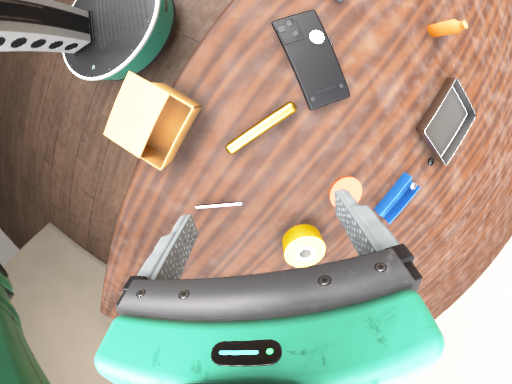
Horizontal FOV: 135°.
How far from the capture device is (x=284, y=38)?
260mm

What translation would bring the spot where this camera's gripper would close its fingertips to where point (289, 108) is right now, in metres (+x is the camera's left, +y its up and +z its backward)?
(-0.044, 0.141, -0.138)

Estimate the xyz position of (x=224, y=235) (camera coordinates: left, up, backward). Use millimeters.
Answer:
(62, -86, -418)

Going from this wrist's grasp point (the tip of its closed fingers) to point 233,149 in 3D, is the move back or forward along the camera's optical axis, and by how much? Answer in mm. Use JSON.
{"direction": "forward", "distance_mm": 166}

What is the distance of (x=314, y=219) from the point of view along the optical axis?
40.3cm

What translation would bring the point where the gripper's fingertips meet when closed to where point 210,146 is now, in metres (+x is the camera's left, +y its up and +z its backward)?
(0.080, 0.091, -0.179)

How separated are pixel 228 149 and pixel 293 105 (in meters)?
0.120

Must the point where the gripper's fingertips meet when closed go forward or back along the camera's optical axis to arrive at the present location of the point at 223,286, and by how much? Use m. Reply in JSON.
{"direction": "back", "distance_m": 0.091}

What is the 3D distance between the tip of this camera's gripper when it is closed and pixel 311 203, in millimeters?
244

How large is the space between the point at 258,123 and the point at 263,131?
1.4 centimetres

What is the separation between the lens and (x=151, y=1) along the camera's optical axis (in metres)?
0.552

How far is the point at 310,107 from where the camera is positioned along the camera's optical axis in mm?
308

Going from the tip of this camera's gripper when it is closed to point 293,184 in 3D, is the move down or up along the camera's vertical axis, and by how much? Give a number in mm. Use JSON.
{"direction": "up", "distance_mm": 30}

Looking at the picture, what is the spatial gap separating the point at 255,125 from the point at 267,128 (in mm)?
19

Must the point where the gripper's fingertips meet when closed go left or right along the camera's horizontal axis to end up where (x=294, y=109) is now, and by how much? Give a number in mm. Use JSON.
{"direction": "right", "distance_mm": 52}

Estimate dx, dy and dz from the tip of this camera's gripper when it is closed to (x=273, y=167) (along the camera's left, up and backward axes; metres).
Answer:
(-0.024, 0.058, -0.195)

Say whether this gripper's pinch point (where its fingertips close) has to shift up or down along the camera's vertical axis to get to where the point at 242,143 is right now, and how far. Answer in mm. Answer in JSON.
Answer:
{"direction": "up", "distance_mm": 91}

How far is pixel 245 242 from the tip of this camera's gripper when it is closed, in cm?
27.6

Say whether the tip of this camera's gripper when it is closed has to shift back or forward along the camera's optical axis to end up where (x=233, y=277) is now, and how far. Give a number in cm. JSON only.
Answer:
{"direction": "back", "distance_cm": 8.8}

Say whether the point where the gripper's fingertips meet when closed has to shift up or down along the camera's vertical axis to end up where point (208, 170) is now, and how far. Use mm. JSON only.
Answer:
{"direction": "up", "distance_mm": 53}
